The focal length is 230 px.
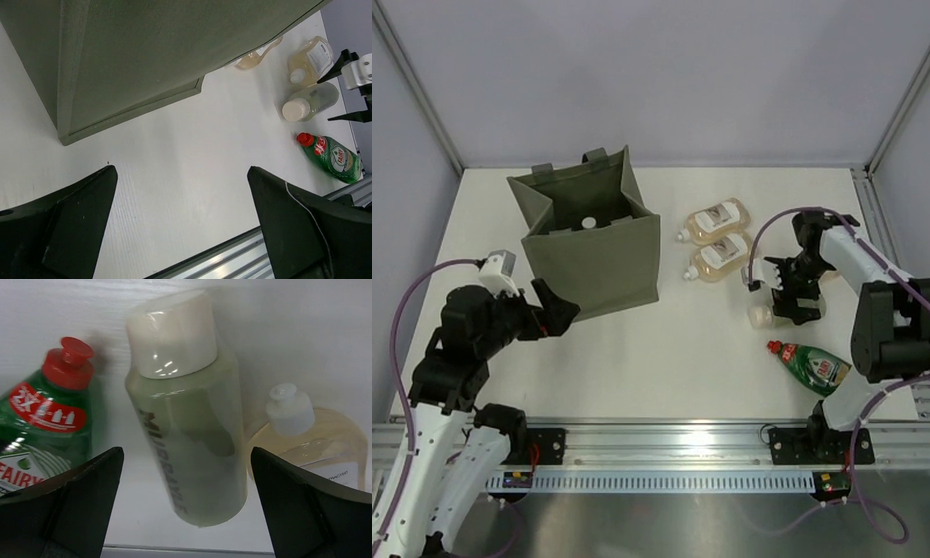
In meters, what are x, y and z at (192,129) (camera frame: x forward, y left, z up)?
(0.401, -0.010, 0.022)

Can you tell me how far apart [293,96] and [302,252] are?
500 mm

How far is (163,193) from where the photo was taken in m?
0.354

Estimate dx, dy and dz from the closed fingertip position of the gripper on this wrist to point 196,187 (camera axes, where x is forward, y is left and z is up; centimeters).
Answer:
(23.5, -1.8, -5.8)

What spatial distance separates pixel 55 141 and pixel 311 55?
1.909 feet

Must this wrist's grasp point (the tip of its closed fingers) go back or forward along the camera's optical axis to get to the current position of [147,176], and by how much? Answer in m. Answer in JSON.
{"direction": "forward", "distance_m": 0.197}

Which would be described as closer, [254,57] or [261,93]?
[254,57]

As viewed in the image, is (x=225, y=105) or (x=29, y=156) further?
(x=225, y=105)

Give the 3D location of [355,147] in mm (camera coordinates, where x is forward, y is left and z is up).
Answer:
(687, -517, -18)

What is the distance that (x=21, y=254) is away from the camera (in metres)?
0.064

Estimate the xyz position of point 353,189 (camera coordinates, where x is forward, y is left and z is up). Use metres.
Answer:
(0.635, -0.472, -0.135)

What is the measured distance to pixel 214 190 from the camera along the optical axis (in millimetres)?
402

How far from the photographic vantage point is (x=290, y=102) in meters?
0.497

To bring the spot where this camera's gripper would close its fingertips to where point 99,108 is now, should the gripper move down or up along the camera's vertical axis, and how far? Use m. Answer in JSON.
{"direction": "up", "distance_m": 0.056}

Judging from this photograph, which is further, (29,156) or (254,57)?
(254,57)

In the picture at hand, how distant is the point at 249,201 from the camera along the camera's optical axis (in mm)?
437

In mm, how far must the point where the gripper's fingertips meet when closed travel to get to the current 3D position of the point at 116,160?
204

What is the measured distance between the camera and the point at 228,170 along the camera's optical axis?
42.5 cm

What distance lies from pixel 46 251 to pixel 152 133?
0.292 m

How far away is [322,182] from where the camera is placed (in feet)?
1.859

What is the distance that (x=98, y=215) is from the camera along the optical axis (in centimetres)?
11.7

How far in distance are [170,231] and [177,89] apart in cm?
22.4

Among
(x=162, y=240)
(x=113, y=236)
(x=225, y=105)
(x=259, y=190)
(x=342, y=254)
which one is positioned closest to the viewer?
(x=342, y=254)

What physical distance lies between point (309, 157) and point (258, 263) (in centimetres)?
28.0

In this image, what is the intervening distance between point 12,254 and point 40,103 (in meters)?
0.282

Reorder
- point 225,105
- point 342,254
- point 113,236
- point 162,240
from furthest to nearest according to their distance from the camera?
point 225,105 → point 162,240 → point 113,236 → point 342,254

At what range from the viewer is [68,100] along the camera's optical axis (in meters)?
0.185
